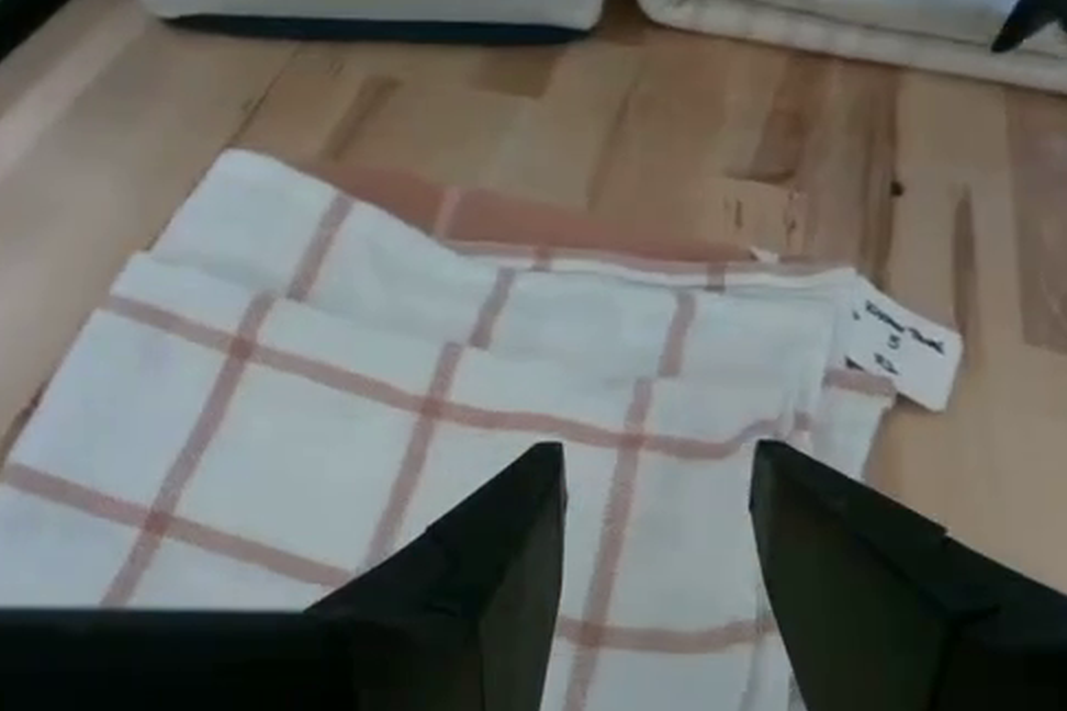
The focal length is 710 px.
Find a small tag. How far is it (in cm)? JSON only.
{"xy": [903, 356], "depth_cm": 26.6}
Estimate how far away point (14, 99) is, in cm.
33.5
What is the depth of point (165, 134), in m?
0.322
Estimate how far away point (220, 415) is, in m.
0.250
